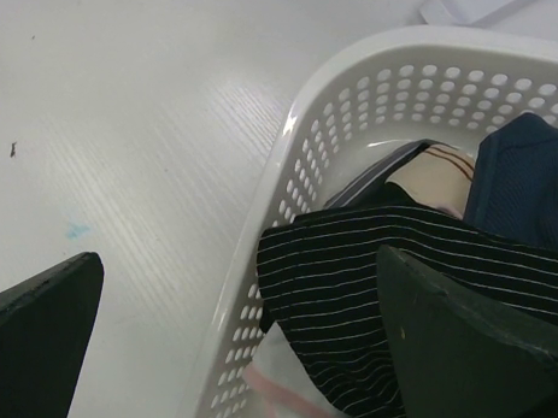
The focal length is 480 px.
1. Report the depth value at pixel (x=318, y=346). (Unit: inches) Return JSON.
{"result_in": 7.9}
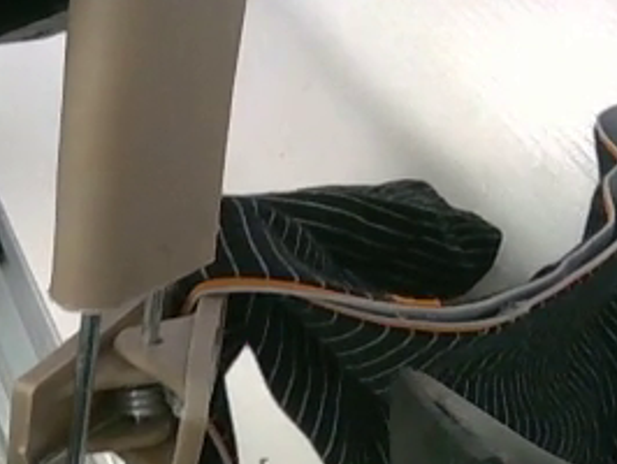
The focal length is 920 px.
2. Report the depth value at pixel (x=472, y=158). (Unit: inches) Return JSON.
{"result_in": 15.8}
